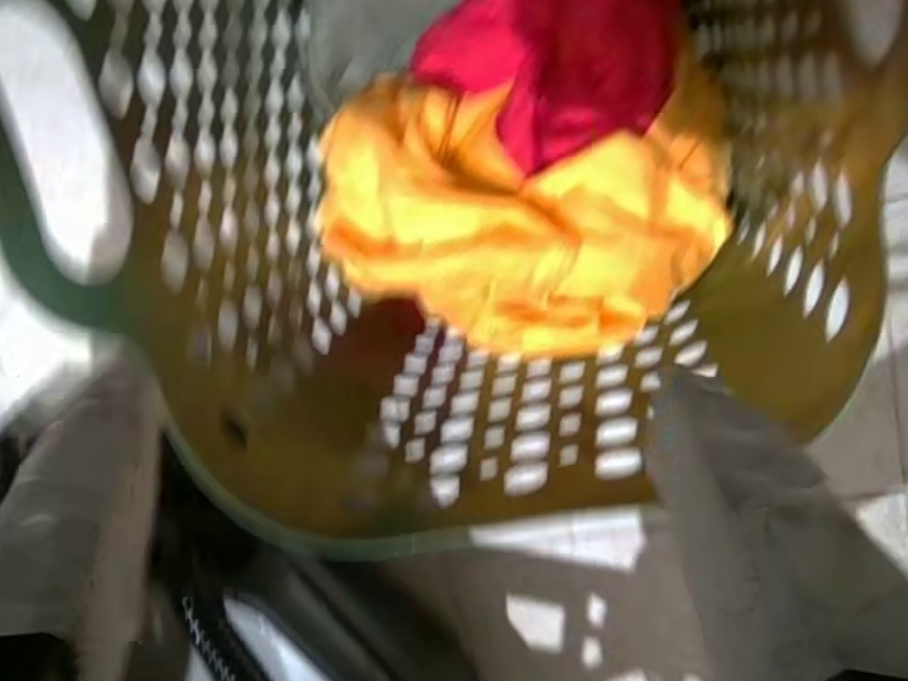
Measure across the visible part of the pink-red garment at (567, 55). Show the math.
Actual span ~ 14.0 cm
Edge pixels: (414, 55), (676, 55)
Span in the image = 676 - 414 = 262 px
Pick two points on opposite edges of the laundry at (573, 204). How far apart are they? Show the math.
Actual span ~ 22.0 cm
Edge pixels: (319, 234), (728, 187)
Span in the image = sqrt((728 - 319)**2 + (234 - 187)**2) = 412 px
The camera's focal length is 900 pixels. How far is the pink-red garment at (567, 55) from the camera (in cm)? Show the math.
Depth = focal length * actual span / span in the image = 900 * 14.0 / 262 = 48.1 cm
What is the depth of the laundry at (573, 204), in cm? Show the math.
Depth = focal length * actual span / span in the image = 900 * 22.0 / 412 = 48.1 cm
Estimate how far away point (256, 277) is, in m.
0.474
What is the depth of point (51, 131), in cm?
69.6
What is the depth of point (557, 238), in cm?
45.8
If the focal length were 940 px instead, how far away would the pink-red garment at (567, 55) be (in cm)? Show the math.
Depth = focal length * actual span / span in the image = 940 * 14.0 / 262 = 50.2 cm
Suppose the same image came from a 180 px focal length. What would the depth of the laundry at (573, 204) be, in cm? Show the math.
Depth = focal length * actual span / span in the image = 180 * 22.0 / 412 = 9.6 cm
